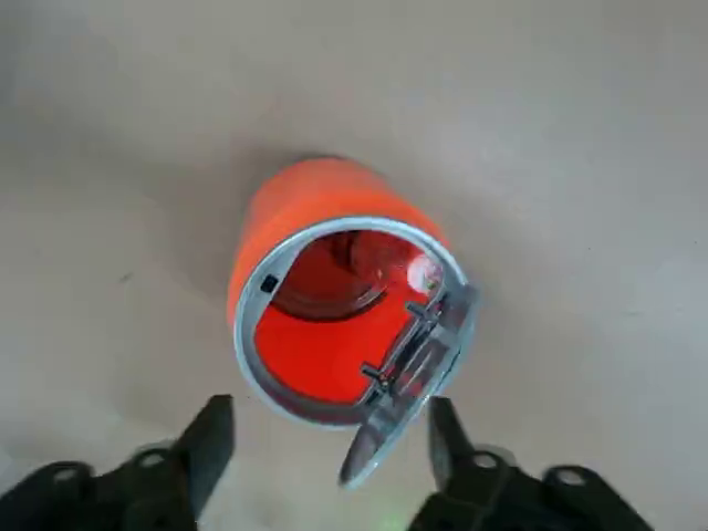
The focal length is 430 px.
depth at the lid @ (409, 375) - 28.4 centimetres.
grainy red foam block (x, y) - Not found.
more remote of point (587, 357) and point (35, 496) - Point (587, 357).
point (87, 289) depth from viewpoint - 46.1 centimetres.
